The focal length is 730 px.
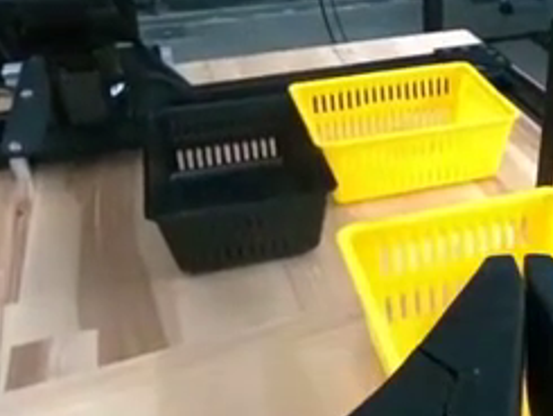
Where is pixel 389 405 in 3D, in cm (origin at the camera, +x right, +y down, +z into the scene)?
(1.0, 1.7, 6.4)

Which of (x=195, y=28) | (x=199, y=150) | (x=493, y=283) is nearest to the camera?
(x=493, y=283)

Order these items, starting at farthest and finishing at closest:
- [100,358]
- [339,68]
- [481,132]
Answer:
1. [339,68]
2. [481,132]
3. [100,358]

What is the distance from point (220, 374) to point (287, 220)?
143 millimetres

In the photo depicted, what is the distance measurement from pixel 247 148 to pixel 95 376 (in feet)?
0.908

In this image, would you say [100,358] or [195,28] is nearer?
[100,358]

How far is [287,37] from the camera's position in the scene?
327.2 cm

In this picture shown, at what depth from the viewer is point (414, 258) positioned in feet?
1.082

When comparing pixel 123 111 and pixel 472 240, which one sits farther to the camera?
pixel 123 111

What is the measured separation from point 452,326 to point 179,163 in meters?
0.517

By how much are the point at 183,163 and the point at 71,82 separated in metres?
0.109

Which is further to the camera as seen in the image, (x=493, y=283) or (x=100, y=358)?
(x=100, y=358)

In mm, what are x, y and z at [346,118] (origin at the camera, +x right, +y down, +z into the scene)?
(58, -73, 604)

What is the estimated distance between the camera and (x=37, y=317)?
1.532 ft

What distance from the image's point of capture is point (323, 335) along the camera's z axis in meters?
0.352

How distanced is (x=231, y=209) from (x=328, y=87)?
0.183 m

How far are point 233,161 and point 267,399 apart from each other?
290 mm

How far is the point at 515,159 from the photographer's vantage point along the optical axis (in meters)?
0.564

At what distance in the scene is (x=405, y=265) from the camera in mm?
330

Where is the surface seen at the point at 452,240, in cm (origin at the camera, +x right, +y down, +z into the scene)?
(8.1, 1.5, 33.2)

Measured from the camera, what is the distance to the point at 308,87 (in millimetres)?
589

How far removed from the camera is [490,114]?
543 millimetres

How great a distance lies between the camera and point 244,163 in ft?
1.916
